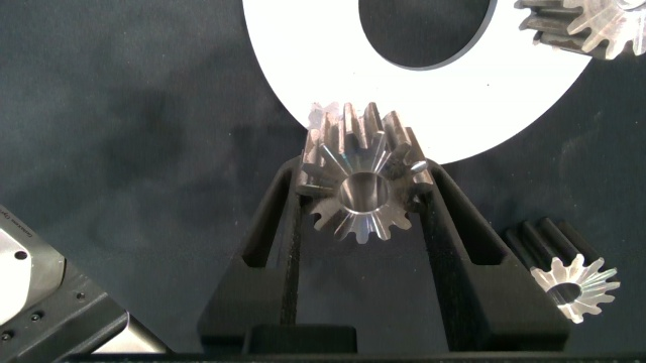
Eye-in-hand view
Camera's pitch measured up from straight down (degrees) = 29
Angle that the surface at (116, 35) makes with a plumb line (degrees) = 90
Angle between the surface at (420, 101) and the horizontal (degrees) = 3
